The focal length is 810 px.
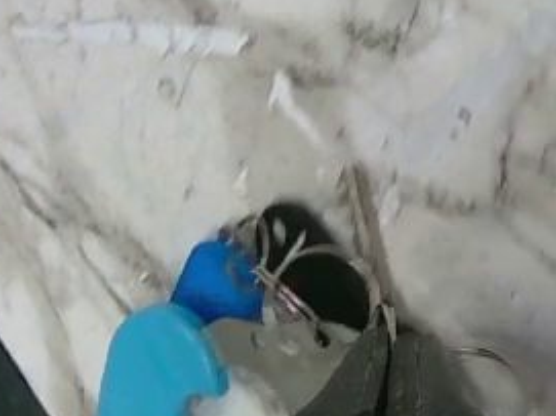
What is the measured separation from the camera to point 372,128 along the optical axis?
163mm

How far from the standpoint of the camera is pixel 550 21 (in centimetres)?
13.0

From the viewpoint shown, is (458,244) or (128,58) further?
(128,58)

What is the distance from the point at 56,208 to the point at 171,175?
0.191 ft

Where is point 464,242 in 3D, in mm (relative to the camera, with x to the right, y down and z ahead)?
(36, 7, 154)

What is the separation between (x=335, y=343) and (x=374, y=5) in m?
0.073

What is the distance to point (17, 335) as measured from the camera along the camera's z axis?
0.975 feet

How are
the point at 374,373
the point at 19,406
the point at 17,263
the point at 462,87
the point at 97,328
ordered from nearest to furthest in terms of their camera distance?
the point at 374,373
the point at 462,87
the point at 97,328
the point at 17,263
the point at 19,406

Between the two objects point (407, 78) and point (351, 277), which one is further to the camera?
point (351, 277)

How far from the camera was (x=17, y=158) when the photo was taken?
263 millimetres

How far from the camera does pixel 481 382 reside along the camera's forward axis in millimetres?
160

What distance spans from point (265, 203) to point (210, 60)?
0.114 ft

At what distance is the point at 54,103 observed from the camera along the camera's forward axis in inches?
9.48

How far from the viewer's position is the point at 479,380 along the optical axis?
0.161 metres

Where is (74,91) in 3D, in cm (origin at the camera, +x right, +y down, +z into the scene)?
(-5.3, -3.1, 23.2)

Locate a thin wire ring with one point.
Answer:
[310, 271]

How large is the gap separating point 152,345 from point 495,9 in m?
0.122

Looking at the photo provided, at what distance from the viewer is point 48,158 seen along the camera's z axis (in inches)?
9.90
